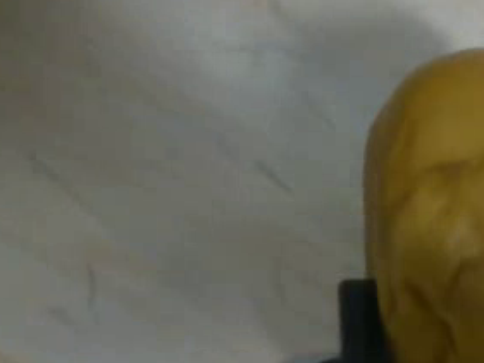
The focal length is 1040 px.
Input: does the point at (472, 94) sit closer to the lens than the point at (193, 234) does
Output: yes
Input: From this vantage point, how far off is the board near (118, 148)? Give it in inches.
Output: 9.0
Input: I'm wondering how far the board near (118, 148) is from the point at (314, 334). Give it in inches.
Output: 2.3
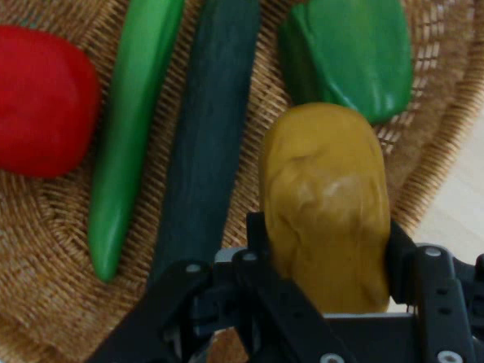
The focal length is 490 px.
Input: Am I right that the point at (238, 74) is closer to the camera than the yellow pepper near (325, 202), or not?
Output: no
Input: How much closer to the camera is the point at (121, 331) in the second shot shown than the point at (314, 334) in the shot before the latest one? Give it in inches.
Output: 4.6
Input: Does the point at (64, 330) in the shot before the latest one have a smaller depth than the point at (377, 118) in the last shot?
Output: yes
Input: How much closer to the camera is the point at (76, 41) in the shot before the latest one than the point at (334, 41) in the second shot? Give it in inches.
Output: 1.8
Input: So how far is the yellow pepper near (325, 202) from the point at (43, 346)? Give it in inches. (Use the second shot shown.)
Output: 7.1
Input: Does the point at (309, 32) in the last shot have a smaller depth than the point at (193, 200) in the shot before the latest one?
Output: no
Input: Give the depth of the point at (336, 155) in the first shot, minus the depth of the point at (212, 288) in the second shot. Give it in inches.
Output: 3.6
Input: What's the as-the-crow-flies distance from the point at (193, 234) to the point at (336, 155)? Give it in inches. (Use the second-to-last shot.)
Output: 1.4
